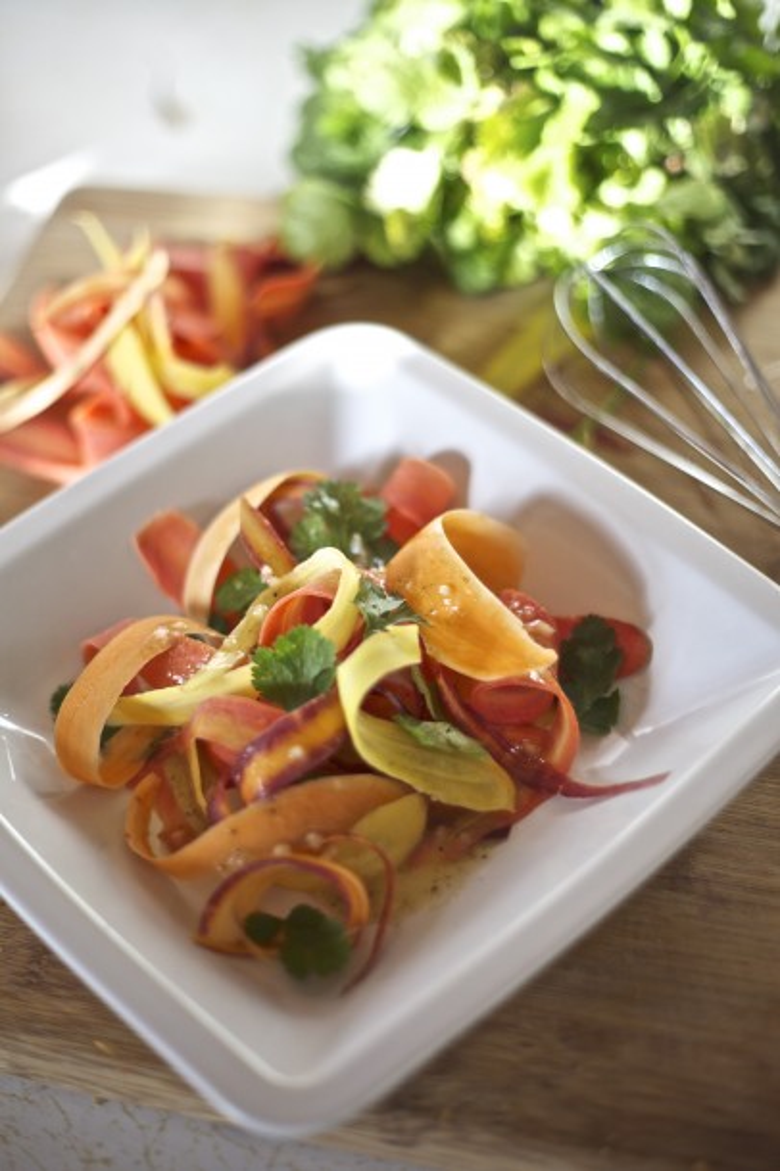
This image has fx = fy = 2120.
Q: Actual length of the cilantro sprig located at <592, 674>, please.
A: Roughly 1.1in at its longest.
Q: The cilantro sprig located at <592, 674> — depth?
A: Looks like 20.3in.
